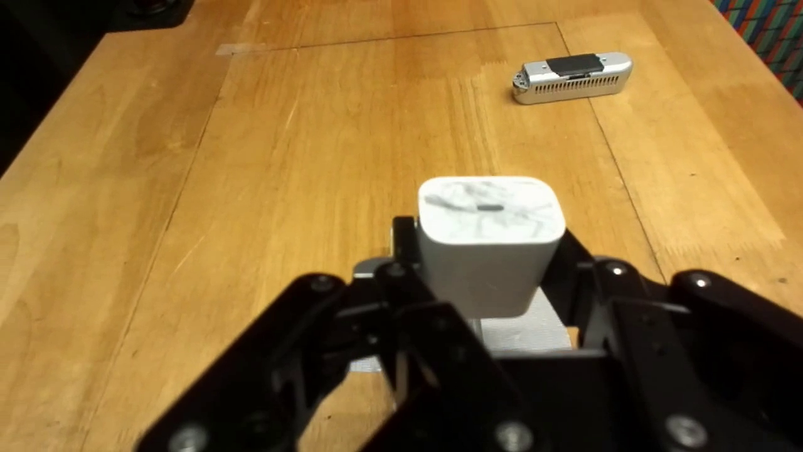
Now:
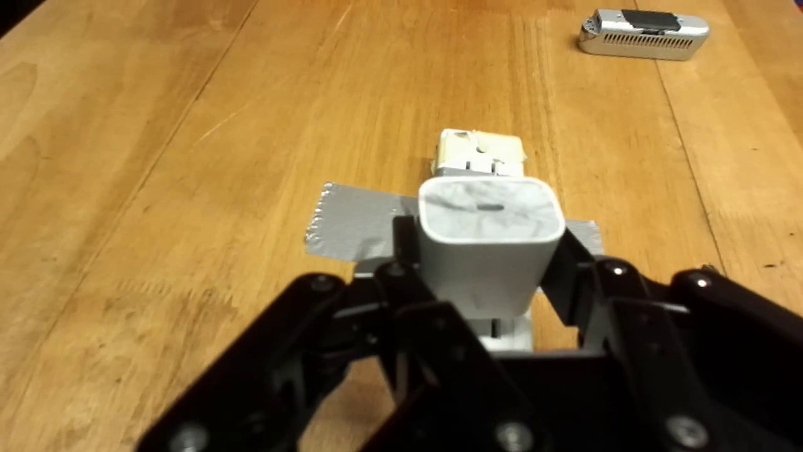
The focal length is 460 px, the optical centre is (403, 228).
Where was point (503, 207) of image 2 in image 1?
moved
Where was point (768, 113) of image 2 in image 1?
[702, 133]
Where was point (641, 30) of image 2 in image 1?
[567, 77]
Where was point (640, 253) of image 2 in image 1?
hidden
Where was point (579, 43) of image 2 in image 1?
[515, 96]
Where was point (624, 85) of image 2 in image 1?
[562, 131]
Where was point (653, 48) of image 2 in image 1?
[583, 89]
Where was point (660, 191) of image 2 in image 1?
[607, 238]
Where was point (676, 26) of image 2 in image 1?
[600, 67]
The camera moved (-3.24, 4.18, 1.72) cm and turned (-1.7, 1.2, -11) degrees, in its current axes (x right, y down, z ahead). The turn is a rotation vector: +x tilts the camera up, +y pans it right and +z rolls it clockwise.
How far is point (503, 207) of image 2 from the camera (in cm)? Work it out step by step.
In image 1: it moved, so can't triangulate
Depth ~ 14.5 cm
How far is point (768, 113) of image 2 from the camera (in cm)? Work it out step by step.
In image 1: (702, 133)
Lens distortion: small
With the camera's turn undone = (702, 133) rotated by (1.7, -1.2, 11) degrees = (704, 178)
Disparity in y = 178 - 113 = 65 px
Pixels from centre = 178 - 228 = -50 px
Depth = (focal length * move down - pixels from centre * move ahead) / disparity = (460 * 4.18 - (-50) * 1.72) / 65 = (1922.8 - (-86)) / 65 = 2008.8 / 65 = 30.9 cm
